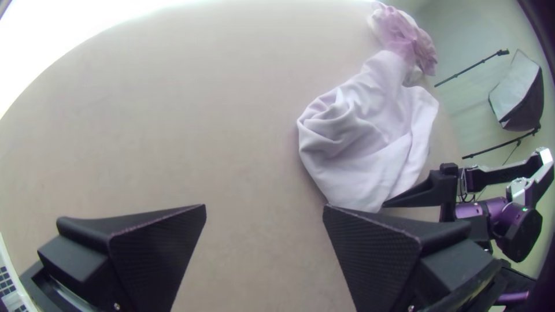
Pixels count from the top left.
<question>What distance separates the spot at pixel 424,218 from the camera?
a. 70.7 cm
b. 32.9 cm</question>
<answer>b. 32.9 cm</answer>
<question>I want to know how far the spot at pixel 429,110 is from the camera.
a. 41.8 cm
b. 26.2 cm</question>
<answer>b. 26.2 cm</answer>
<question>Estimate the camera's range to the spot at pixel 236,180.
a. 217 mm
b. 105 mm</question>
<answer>a. 217 mm</answer>
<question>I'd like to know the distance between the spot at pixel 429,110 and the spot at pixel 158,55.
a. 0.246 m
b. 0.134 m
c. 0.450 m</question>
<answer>c. 0.450 m</answer>
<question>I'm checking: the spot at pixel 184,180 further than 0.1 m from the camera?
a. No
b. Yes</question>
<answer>b. Yes</answer>
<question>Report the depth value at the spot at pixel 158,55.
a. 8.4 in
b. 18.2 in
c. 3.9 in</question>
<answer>a. 8.4 in</answer>
